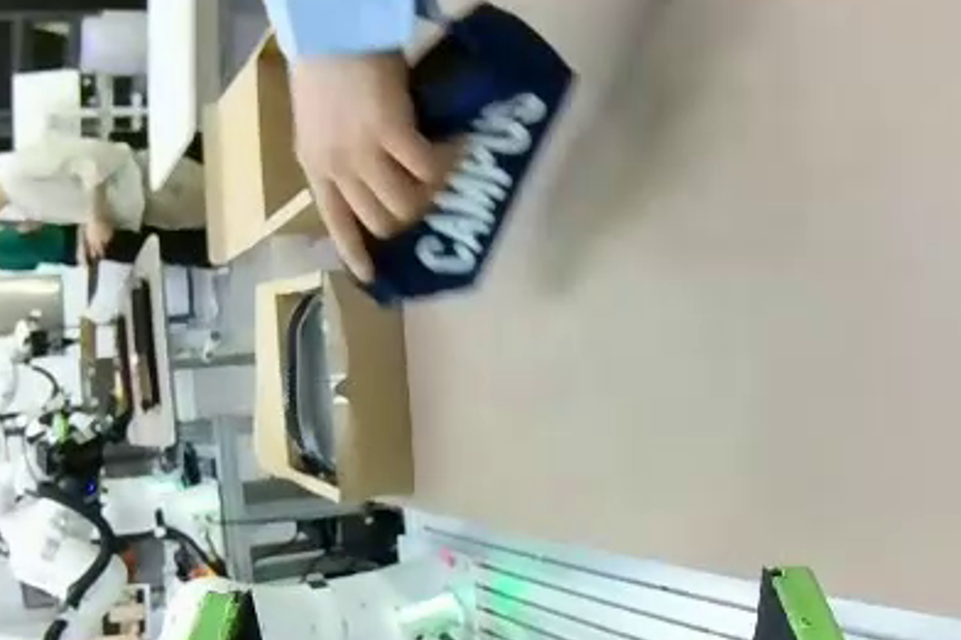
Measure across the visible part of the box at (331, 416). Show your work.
Real span ~ 24.3 cm
Endpoints: (324, 272), (335, 498)
Span in the image = sqrt((335 - 324)**2 + (498 - 272)**2) = 226 px
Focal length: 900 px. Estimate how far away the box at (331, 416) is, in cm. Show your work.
Distance = focal length * real span / span in the image = 900 * 24.3 / 226 = 96.8 cm
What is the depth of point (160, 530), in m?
2.763
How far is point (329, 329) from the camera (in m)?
0.919
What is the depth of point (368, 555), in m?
2.975
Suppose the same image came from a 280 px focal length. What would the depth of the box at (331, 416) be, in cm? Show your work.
Distance = focal length * real span / span in the image = 280 * 24.3 / 226 = 30.1 cm
